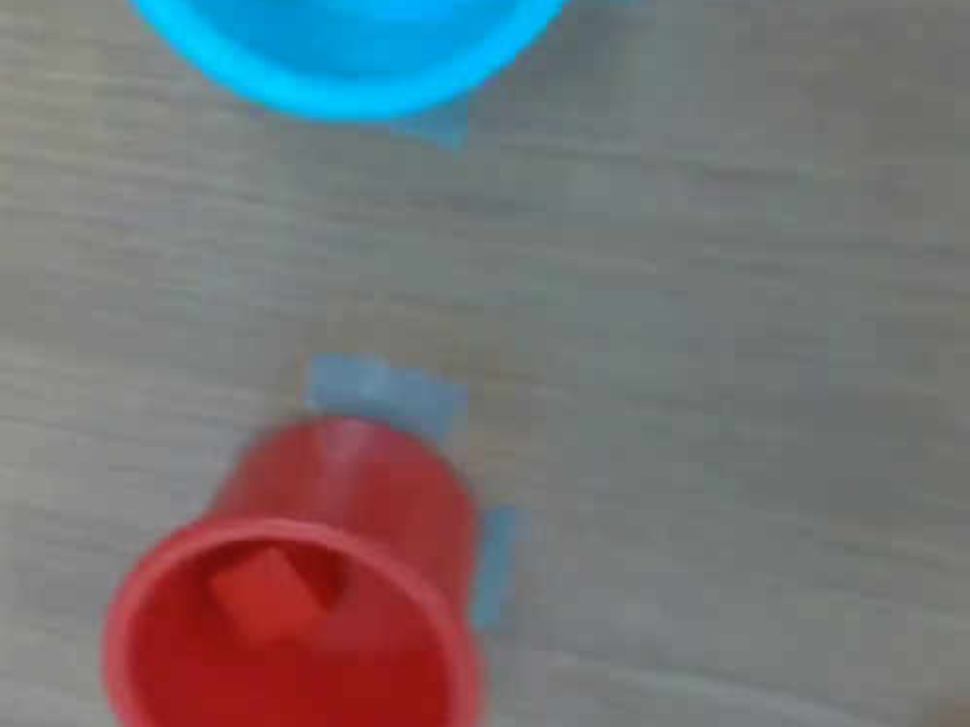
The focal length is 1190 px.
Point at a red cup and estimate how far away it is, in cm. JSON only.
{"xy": [296, 616], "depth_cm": 33.5}
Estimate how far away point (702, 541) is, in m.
0.345
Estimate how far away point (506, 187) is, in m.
0.310
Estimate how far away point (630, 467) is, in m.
0.338
